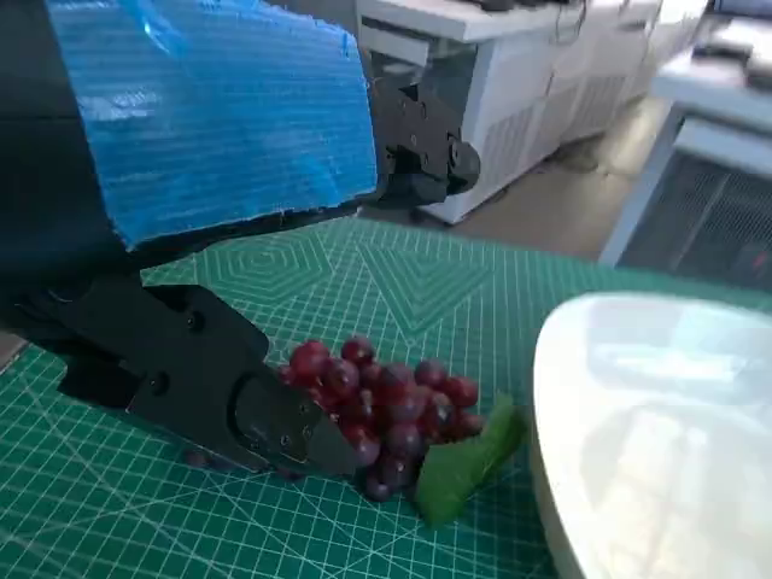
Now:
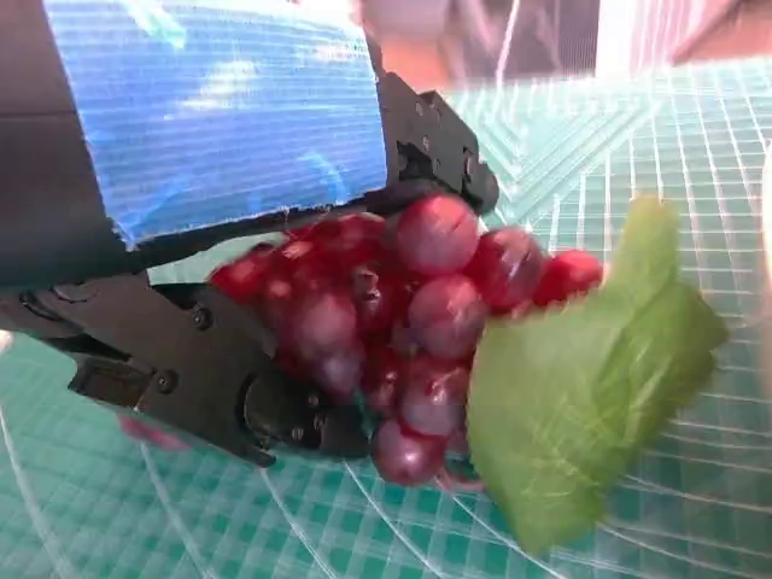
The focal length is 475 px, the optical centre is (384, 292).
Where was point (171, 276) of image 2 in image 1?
hidden
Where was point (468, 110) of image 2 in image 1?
[387, 243]
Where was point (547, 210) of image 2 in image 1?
[435, 326]
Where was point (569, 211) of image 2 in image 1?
[448, 330]
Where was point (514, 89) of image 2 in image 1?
[416, 232]
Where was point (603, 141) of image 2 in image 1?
[467, 287]
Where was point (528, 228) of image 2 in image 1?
[426, 336]
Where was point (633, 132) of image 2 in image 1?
[484, 285]
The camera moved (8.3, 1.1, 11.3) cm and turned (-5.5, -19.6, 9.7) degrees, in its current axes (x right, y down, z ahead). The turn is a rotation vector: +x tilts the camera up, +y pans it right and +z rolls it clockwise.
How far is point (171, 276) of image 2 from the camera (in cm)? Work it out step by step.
Match in image 1: hidden, so can't triangulate
Estimated depth ≈ 23.2 cm
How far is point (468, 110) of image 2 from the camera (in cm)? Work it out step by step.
Match in image 1: (387, 243)
Lens distortion: small
Corrected for the turn = (387, 243) rotated by (5.5, 19.6, -9.7) degrees = (544, 177)
Shift in x = 544 - 468 = 76 px
Pixels from centre = 544 - 384 = 160 px
Depth = (focal length * move right - pixels from centre * move ahead) / shift = (475 * 8.3 - 160 * 11.3) / 76 = (3942.5 - 1808) / 76 = 2134.5 / 76 = 28.1 cm
